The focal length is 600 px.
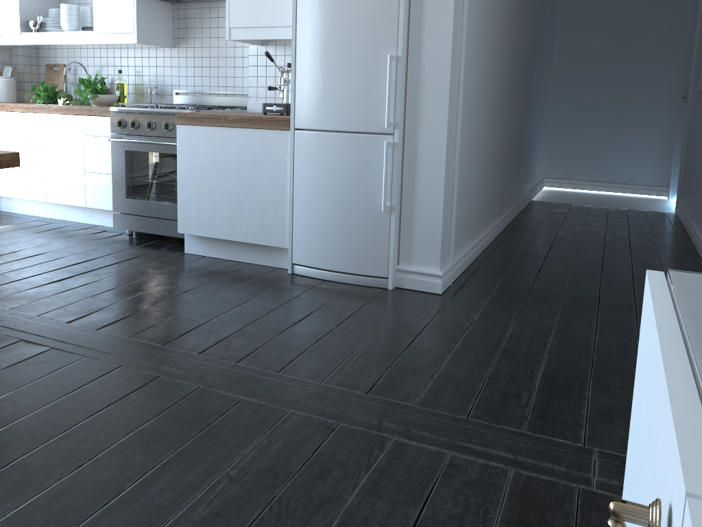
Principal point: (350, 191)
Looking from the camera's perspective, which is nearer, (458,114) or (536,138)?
(458,114)

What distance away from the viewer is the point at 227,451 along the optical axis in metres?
1.68

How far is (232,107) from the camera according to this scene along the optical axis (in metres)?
4.18

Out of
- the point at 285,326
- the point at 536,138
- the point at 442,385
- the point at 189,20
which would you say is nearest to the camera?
the point at 442,385

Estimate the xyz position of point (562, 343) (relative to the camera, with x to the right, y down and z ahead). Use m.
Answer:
(0.88, 0.64, 2.53)

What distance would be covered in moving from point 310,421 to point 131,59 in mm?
3756

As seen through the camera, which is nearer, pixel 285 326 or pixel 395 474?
pixel 395 474

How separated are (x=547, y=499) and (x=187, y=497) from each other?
90 centimetres

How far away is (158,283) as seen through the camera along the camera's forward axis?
3.18 meters

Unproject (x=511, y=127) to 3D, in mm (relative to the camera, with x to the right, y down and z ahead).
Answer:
(1301, -513, 4886)

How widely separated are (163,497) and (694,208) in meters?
4.65

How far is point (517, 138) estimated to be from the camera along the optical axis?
525 cm

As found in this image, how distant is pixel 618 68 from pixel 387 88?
16.6ft

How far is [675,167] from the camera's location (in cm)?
659

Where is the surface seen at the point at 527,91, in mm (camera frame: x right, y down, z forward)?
(1619, -915, 5536)

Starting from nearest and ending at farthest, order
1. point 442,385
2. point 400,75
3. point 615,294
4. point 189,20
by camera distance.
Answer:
point 442,385
point 400,75
point 615,294
point 189,20

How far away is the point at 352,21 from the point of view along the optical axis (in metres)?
3.06

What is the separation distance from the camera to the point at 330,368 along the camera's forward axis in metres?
2.22

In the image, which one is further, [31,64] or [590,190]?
[590,190]

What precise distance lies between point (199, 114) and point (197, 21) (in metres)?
1.25

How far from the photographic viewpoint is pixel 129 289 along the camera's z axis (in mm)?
3059

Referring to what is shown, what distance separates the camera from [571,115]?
7.28 meters

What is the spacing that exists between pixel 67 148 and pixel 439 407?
3599mm
